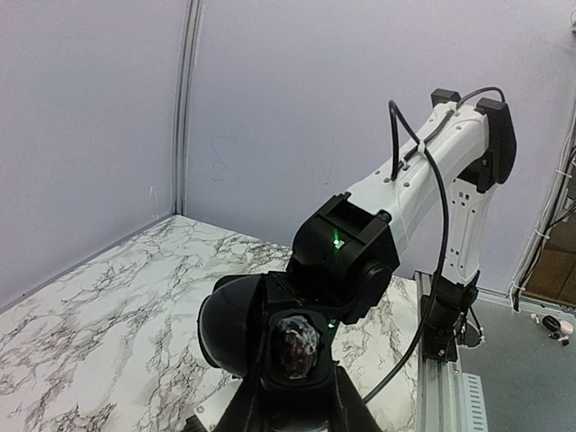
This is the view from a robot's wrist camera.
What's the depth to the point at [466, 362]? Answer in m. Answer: I'd say 0.456 m.
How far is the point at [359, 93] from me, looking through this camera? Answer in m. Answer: Its depth is about 0.652 m.
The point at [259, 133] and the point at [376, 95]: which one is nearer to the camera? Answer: It's the point at [376, 95].
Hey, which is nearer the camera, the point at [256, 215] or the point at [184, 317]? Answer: Going with the point at [184, 317].
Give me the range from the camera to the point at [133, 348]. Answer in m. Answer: Roughly 0.400 m.
